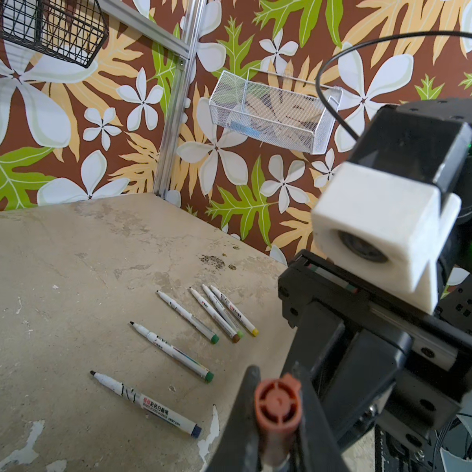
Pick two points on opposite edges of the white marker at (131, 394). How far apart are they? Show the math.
Real size ≈ 13.5 cm
Edge pixels: (90, 371), (200, 433)
Apparent size = √((200 - 90)² + (433 - 371)²) = 126 px
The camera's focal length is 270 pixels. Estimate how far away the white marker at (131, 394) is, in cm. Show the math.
Depth = focal length × real size / apparent size = 270 × 13.5 / 126 = 28.9 cm
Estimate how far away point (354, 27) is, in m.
0.588
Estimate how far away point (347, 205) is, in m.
0.078
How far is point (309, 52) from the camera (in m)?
0.633
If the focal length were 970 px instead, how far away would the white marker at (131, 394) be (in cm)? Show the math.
Depth = focal length × real size / apparent size = 970 × 13.5 / 126 = 103.9 cm
